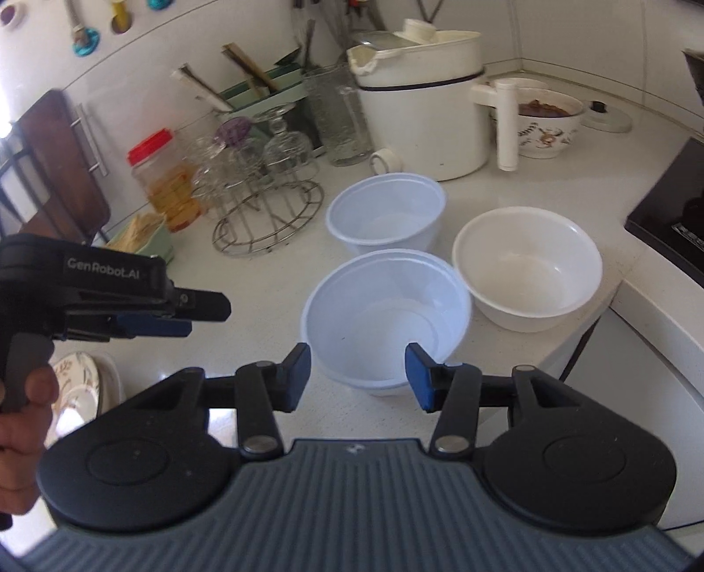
Which sits further from the lens, the spot at pixel column 606, row 155 or the spot at pixel column 463, row 353?
a) the spot at pixel column 606, row 155
b) the spot at pixel column 463, row 353
Answer: a)
Find which of the spot at pixel column 440, row 162 and the spot at pixel column 364, row 360 lies farther from the camera.
a) the spot at pixel column 440, row 162
b) the spot at pixel column 364, row 360
Answer: a)
Need depth of the spot at pixel column 331, row 295 from the camera.
a) 252 mm
b) 120 mm
Answer: a)
distance from the spot at pixel column 440, row 162 to the spot at pixel column 606, row 155?
a) 550 mm
b) 280 mm
c) 1080 mm
d) 142 mm
Answer: b)
For the spot at pixel column 566, row 398 and the spot at pixel column 392, row 343, whose distance to the camera is larger?
a) the spot at pixel column 392, row 343
b) the spot at pixel column 566, row 398
Answer: a)
